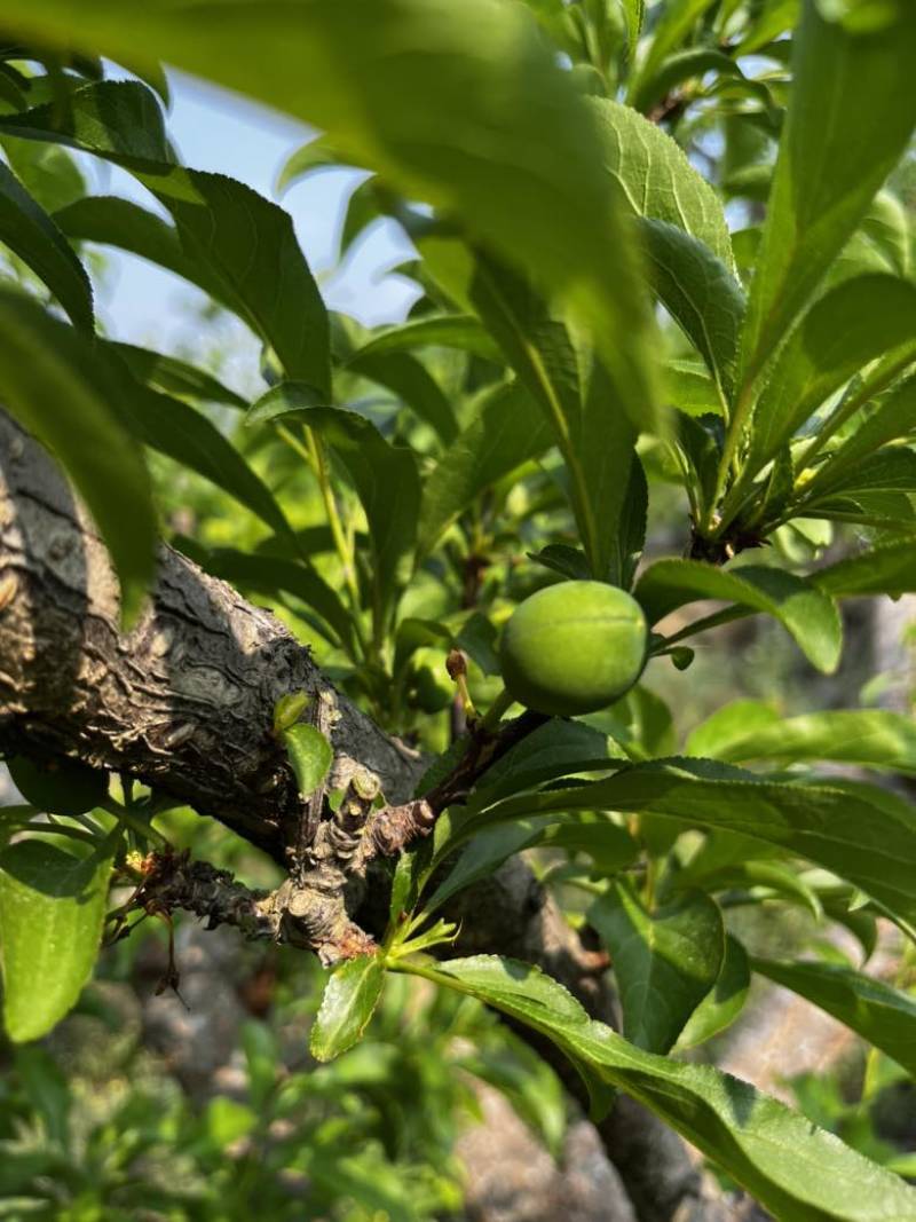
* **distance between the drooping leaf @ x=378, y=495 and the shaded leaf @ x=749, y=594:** 5.5 in
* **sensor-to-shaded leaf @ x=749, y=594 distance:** 11.3 in
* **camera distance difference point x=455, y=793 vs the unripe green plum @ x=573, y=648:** 1.8 in
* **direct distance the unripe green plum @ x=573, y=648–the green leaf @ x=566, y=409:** 1.7 in
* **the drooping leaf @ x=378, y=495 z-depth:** 16.0 in
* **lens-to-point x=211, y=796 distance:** 12.8 in
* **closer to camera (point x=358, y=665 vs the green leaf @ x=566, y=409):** the green leaf @ x=566, y=409
